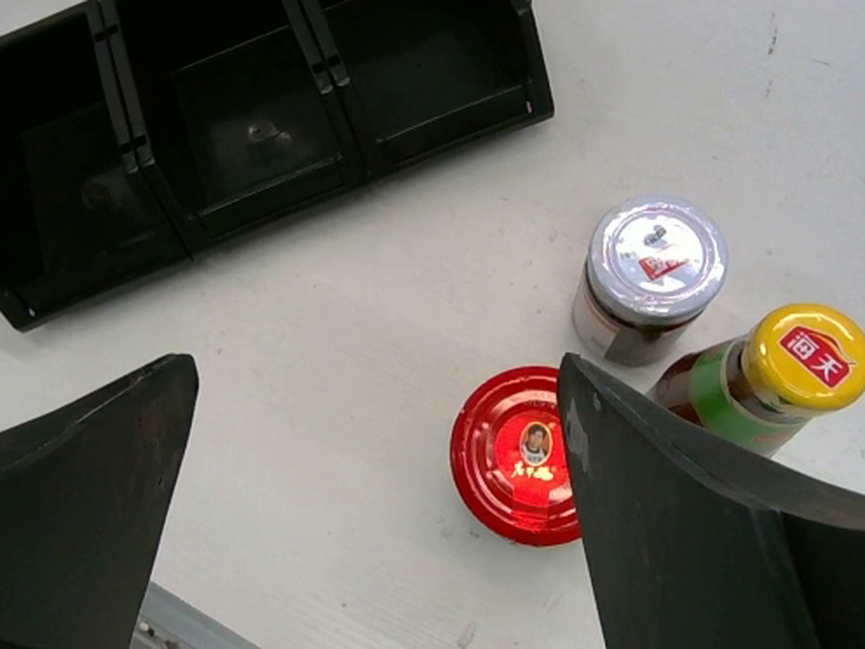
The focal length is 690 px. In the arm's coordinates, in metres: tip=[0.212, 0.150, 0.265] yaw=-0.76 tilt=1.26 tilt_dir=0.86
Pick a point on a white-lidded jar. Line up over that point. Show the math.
White-lidded jar: at (649, 273)
Going straight down, the gripper lands at: (463, 488)
Gap right in the image ≈ 0.093 m
Gap up in the image ≈ 0.083 m
Image right, in the arm's axes = (cos(yaw), sin(yaw)) = (cos(-0.76), sin(-0.76)) = (0.725, -0.689)
Image up, in the arm's axes = (-sin(yaw), cos(yaw)) = (0.689, 0.725)
Move = gap right · image right + gap up · image up = 0.093 · (0.725, -0.689) + 0.083 · (0.689, 0.725) = (0.125, -0.004) m
Goal = tip + move = (0.212, 0.150) + (0.125, -0.004) = (0.337, 0.146) m
Length of the move = √(0.125² + (-0.004)²) = 0.125 m
Lined up to begin with (within 0.02 m)? 0.125 ≥ 0.02, so no
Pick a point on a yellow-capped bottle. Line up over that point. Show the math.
Yellow-capped bottle: at (780, 374)
Going straight down, the gripper lands at: (463, 488)
Gap right in the image ≈ 0.106 m
Gap up in the image ≈ 0.013 m
Image right, in the arm's axes = (cos(yaw), sin(yaw)) = (cos(-0.76), sin(-0.76)) = (0.725, -0.689)
Image up, in the arm's axes = (-sin(yaw), cos(yaw)) = (0.689, 0.725)
Move = gap right · image right + gap up · image up = 0.106 · (0.725, -0.689) + 0.013 · (0.689, 0.725) = (0.086, -0.064) m
Goal = tip + move = (0.212, 0.150) + (0.086, -0.064) = (0.298, 0.086) m
Length of the move = √(0.086² + (-0.064)²) = 0.107 m
Lined up to begin with (within 0.02 m)? 0.107 ≥ 0.02, so no
